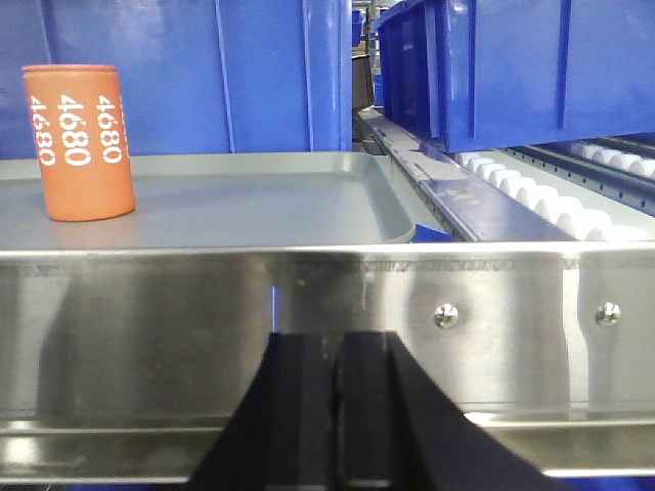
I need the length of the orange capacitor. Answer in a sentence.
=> The length of the orange capacitor is about 8.3 cm.
